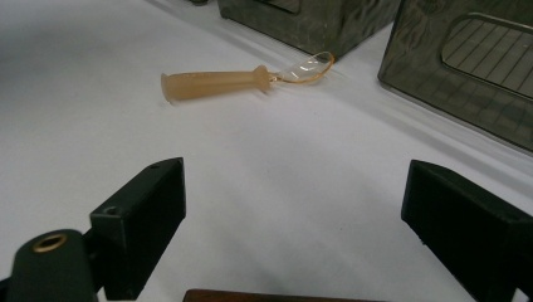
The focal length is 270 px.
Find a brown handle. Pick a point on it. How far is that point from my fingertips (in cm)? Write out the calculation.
Where the fingertips would meet: at (287, 167), depth: about 11.2 cm
Brown handle: at (184, 86), depth: about 20.1 cm
Forward = object depth - fingertip depth = 20.1 - 11.2 = 8.9 cm
Right of the fingertips: about -6.9 cm
Down from the fingertips: about -5.4 cm
Distance = sqrt(forward^2 + right^2 + down^2) = sqrt(8.9^2 + (-6.9)^2 + (-5.4)^2) = 12.5 cm
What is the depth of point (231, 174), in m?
0.163
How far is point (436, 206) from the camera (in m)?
0.080
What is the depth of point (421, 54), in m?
0.168
